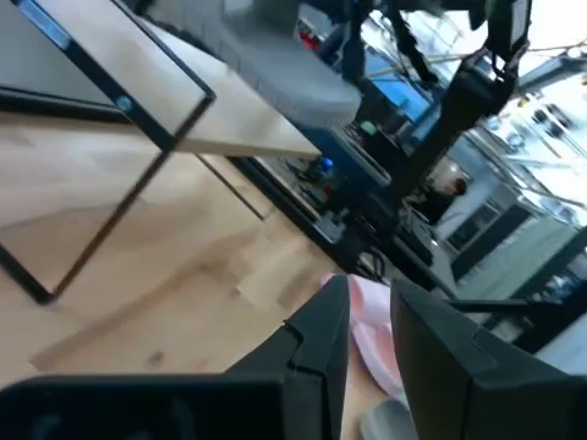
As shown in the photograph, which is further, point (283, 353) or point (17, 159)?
point (17, 159)

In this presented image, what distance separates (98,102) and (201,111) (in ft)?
1.166

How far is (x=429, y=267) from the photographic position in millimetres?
1015

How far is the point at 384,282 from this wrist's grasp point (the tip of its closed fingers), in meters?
0.712

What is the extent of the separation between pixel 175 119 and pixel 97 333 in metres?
0.158

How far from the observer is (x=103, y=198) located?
418mm

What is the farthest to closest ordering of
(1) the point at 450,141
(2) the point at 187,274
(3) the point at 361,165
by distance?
(3) the point at 361,165 → (1) the point at 450,141 → (2) the point at 187,274

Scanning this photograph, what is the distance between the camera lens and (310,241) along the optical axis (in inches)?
28.82

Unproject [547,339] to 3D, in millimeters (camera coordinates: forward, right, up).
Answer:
(713, 491, -231)

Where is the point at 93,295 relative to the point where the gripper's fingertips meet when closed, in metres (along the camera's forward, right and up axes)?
(0.206, -0.171, -0.037)

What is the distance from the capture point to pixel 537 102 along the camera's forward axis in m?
3.773

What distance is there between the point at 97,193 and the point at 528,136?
4.423 m

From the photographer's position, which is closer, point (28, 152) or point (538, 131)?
point (28, 152)

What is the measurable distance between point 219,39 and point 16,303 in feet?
0.810

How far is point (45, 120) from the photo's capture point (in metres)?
0.458

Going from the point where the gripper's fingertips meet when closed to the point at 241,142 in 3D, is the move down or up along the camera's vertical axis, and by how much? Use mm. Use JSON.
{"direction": "up", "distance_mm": 90}

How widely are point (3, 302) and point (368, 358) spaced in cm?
36.9

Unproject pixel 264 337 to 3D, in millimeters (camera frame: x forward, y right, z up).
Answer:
(410, -28, -121)

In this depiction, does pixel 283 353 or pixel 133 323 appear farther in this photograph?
pixel 133 323

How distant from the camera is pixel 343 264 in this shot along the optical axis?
2.422 feet

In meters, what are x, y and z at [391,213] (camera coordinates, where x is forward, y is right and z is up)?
(0.723, 0.184, 0.012)

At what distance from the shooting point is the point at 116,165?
0.482 m

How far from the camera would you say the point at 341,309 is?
0.082 meters

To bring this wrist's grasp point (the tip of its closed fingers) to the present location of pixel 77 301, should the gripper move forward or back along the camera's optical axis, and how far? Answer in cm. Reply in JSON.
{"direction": "forward", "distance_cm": 19.4}

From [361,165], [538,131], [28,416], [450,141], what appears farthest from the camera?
[538,131]

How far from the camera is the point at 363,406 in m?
0.412

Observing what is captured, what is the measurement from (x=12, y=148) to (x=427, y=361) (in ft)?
1.413
